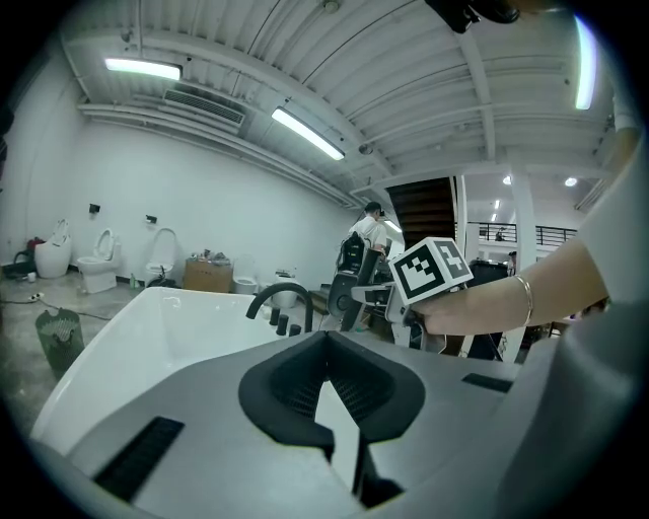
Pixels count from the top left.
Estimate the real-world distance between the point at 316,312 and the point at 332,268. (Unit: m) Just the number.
2.11
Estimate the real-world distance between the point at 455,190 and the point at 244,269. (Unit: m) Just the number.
6.40
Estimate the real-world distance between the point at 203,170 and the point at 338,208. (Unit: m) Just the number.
4.45
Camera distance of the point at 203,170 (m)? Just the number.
2.84
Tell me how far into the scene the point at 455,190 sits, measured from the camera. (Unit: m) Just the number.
3.57
